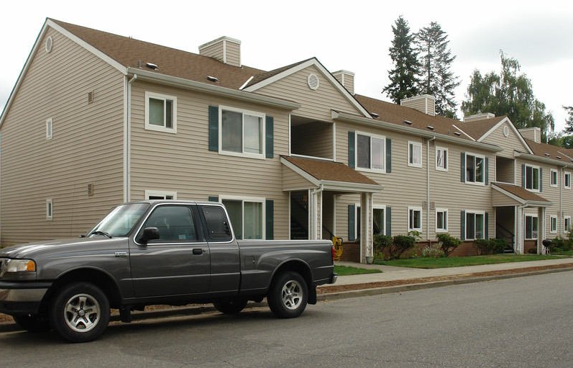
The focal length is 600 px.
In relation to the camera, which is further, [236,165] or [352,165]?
[352,165]

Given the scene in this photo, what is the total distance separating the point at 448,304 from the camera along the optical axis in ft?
38.6

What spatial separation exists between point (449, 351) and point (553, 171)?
36.8m

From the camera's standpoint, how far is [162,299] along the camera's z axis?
334 inches

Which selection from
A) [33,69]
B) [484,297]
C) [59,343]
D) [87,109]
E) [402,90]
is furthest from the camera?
[402,90]

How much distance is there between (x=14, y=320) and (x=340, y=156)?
16.7 metres

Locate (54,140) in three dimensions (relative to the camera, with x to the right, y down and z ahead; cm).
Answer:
(-825, -156, 2128)

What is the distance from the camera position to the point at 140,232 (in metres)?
8.44

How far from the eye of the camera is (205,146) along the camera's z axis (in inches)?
753

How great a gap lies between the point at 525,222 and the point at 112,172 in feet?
90.8

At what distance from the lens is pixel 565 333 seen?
27.6ft

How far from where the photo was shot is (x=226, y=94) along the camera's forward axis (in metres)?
19.4

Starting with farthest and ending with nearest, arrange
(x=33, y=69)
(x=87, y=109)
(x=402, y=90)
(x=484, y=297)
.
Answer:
(x=402, y=90)
(x=33, y=69)
(x=87, y=109)
(x=484, y=297)

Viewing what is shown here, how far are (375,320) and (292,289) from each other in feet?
4.79

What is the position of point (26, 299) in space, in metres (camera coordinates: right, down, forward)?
(-3.20, 1.42, 7.40)

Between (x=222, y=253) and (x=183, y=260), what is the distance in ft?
2.21

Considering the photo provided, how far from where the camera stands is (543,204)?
33921 mm

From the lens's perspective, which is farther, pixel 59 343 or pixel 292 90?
pixel 292 90

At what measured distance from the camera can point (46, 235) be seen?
21236mm

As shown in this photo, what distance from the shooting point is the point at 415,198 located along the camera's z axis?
2784 cm

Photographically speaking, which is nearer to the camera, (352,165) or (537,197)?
(352,165)

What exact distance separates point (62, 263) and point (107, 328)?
1.78m

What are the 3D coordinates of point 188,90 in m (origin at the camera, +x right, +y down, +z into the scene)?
(-3.07, -2.94, 18.72)
